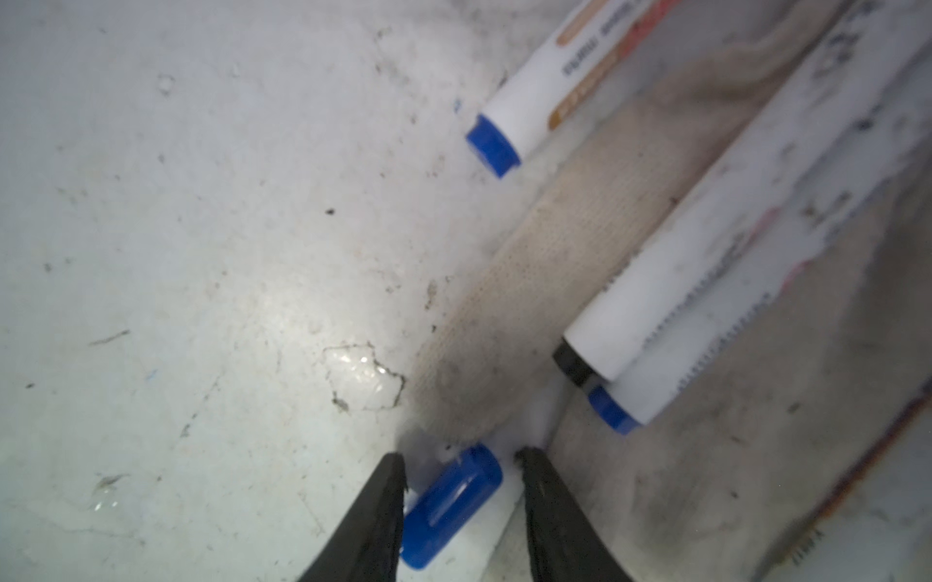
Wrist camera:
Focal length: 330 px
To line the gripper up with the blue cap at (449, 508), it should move 0.2 centimeters to the left and 0.4 centimeters down.
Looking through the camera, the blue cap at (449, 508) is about 8.9 centimeters away.
